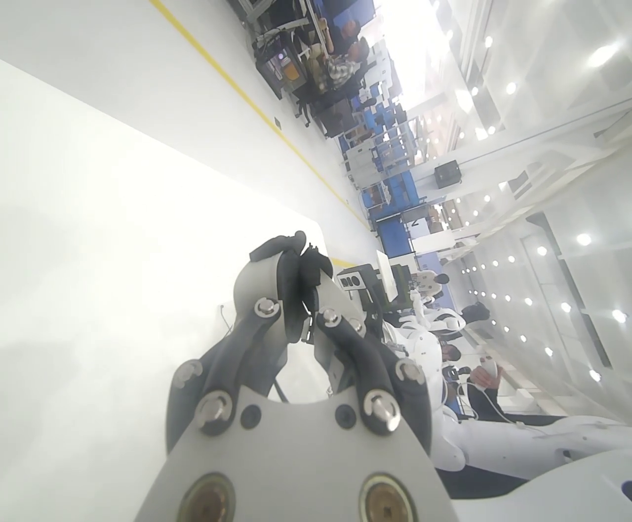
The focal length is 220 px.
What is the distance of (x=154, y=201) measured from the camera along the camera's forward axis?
35.6 centimetres

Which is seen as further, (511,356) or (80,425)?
(511,356)

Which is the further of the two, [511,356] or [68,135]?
[511,356]

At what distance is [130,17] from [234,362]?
2030mm

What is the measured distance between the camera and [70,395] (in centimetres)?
21.9

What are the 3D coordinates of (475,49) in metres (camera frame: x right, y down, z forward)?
(3.582, -4.392, 4.604)

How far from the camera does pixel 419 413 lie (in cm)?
6.3

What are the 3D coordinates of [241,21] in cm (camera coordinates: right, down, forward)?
(-68.8, -260.9, 241.3)

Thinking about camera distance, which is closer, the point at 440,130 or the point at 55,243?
the point at 55,243

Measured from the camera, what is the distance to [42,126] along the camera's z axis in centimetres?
26.1

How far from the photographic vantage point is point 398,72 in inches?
187.52

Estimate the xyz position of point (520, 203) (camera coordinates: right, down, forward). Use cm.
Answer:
(499.6, -129.0, 507.7)

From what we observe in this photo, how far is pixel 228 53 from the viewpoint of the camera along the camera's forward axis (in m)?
2.04

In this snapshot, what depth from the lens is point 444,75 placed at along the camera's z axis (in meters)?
5.07

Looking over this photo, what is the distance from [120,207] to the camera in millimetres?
309

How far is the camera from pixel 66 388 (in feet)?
0.72

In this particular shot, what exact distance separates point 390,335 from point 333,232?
10.060ft

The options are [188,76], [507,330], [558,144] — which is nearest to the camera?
[188,76]

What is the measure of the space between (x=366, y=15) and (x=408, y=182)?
3.34 m

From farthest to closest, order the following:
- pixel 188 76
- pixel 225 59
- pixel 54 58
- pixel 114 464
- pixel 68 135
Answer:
pixel 225 59
pixel 188 76
pixel 54 58
pixel 68 135
pixel 114 464

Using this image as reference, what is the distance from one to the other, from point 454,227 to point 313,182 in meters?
5.22

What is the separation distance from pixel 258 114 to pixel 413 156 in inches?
175.99

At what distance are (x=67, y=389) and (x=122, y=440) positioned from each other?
8.2cm
